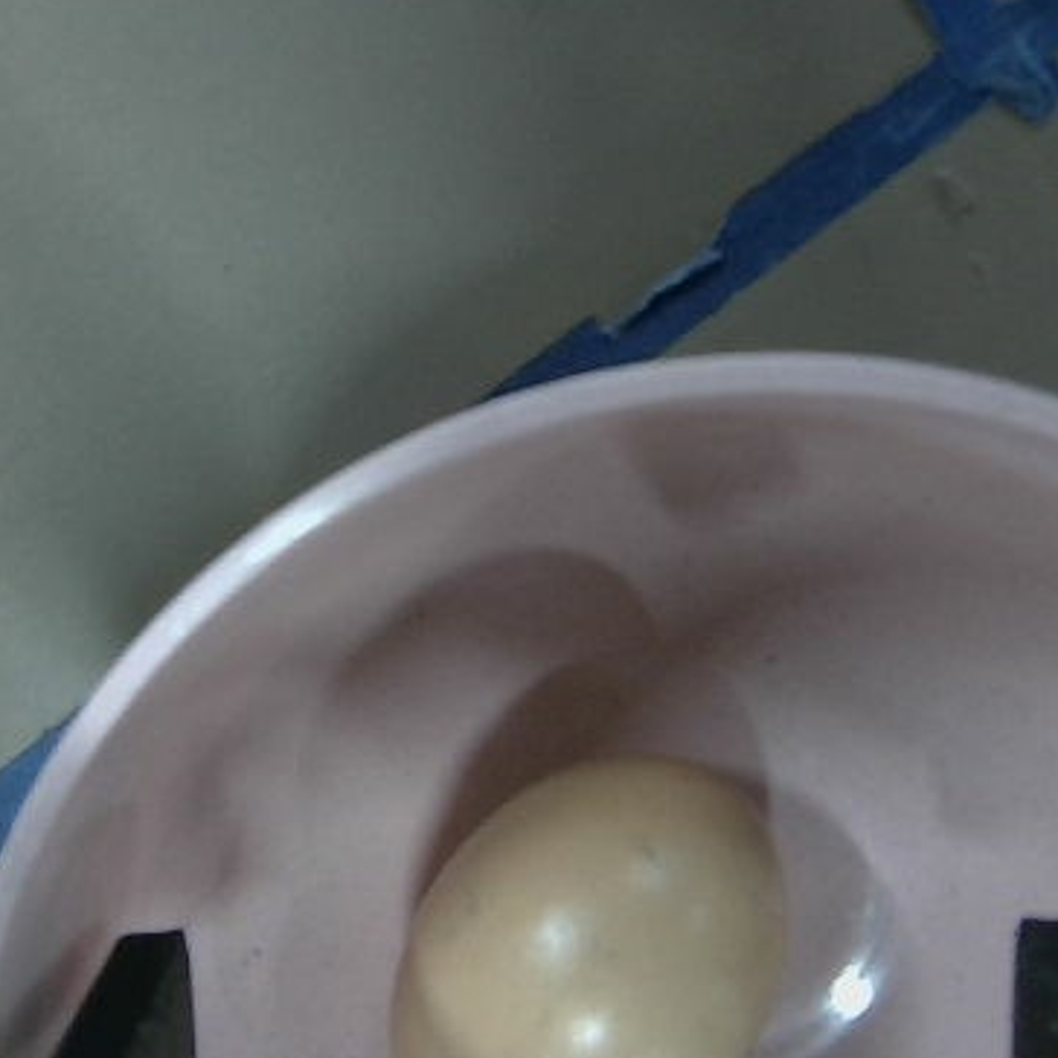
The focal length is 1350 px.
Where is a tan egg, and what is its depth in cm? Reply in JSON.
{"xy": [591, 969], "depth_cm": 15.7}
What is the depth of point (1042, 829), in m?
0.18
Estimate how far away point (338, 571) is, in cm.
15.9
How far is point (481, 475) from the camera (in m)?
0.16
